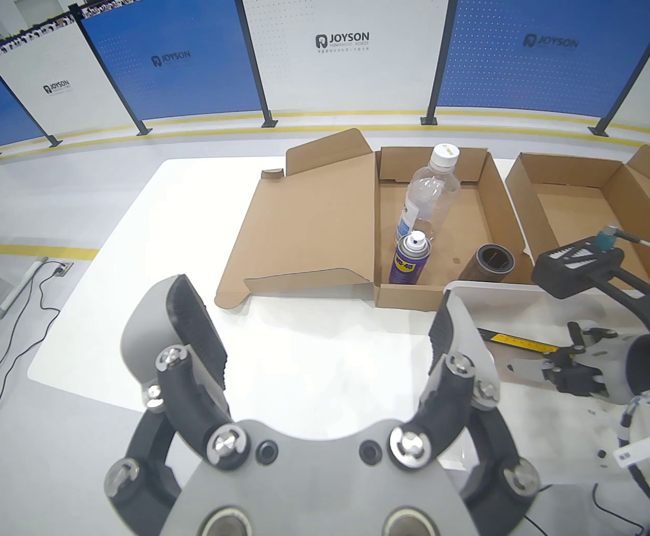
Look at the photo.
- excess range of pixel (x=58, y=439) relative to pixel (x=553, y=318): 64.2 cm
- distant one of pixel (x=266, y=298), pixel (x=332, y=92): pixel (x=332, y=92)
- pixel (x=218, y=87) z-depth: 219.6 cm
